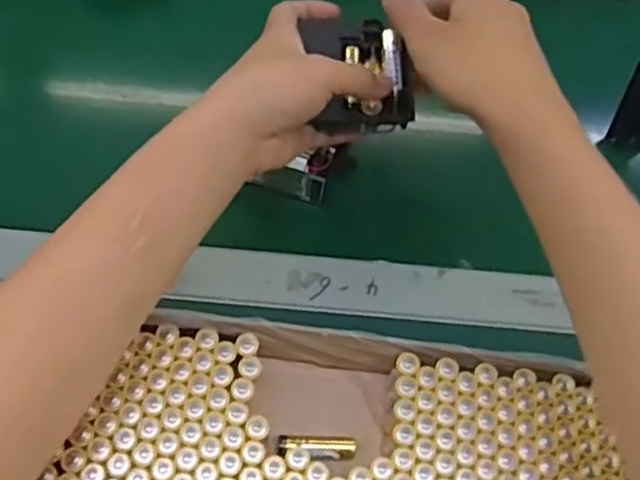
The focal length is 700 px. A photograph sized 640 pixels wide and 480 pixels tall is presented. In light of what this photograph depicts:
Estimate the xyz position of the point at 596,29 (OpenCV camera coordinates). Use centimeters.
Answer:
(27.2, -20.7, 68.6)

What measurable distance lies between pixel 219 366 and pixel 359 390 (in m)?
0.100

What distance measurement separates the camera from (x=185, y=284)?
1.638ft

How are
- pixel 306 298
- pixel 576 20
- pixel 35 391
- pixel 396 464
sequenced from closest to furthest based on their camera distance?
1. pixel 35 391
2. pixel 396 464
3. pixel 306 298
4. pixel 576 20

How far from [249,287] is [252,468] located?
0.451 ft

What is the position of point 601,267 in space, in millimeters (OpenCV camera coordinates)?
(150, 14, 378)

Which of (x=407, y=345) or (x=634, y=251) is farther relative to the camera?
(x=407, y=345)

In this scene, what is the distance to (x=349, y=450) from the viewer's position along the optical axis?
1.475ft

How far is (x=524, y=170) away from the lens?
39.7cm

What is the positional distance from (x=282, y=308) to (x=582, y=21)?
42.7cm

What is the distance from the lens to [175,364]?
1.399ft

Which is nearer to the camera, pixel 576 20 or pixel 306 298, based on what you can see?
pixel 306 298

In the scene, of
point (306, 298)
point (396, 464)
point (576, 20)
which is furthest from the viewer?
point (576, 20)

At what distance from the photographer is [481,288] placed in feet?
1.700

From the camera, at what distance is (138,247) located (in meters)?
0.368

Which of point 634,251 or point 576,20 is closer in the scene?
point 634,251

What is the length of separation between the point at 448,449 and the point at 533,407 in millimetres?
61

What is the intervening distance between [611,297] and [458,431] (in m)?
0.119

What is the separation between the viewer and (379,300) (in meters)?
0.511

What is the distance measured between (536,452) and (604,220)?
145mm

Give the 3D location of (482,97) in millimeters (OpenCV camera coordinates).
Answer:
(93, -82, 402)

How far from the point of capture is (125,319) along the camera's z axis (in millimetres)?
369

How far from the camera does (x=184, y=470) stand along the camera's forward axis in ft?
1.320
